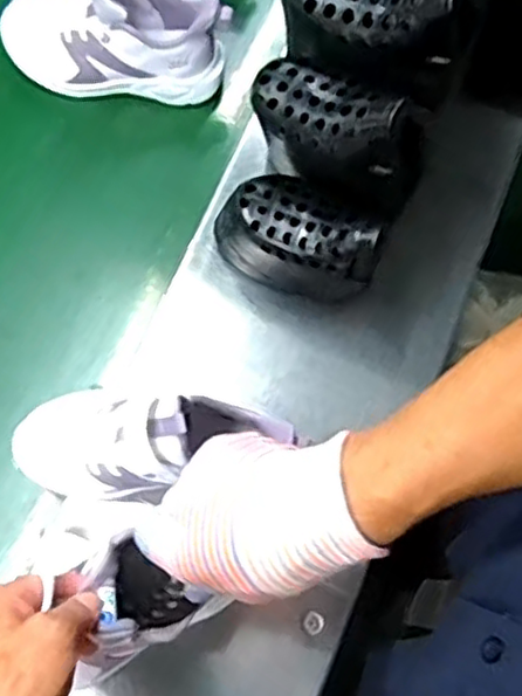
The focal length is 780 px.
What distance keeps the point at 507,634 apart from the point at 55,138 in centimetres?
58.2

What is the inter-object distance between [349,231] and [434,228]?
13.9 centimetres

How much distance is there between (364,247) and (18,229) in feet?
1.075

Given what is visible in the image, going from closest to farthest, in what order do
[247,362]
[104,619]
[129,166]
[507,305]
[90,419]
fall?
[104,619] < [90,419] < [247,362] < [129,166] < [507,305]

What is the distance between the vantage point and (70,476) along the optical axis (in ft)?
1.847

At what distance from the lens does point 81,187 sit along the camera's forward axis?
72.2 centimetres

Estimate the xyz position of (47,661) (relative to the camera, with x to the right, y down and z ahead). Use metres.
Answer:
(-0.111, 0.163, 0.390)

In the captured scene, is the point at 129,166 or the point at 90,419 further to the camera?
the point at 129,166

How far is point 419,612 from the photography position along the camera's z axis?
0.501m

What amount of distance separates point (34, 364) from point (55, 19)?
317 mm

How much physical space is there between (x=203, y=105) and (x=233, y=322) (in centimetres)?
22.5

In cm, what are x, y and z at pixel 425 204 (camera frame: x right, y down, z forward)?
(13.9, -12.2, 68.6)

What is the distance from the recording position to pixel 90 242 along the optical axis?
28.04 inches

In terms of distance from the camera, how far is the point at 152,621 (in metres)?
0.499

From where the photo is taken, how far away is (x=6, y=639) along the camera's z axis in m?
0.393

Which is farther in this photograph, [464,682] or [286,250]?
[286,250]

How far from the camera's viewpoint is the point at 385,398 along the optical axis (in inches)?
25.24

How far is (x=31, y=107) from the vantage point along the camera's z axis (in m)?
0.731

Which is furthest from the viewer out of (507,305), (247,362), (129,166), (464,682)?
(507,305)

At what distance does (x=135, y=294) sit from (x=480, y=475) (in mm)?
413

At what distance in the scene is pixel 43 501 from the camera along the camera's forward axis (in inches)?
24.34

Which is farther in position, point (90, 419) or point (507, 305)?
point (507, 305)

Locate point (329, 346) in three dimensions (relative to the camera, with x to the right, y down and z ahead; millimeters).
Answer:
(56, 0, 656)
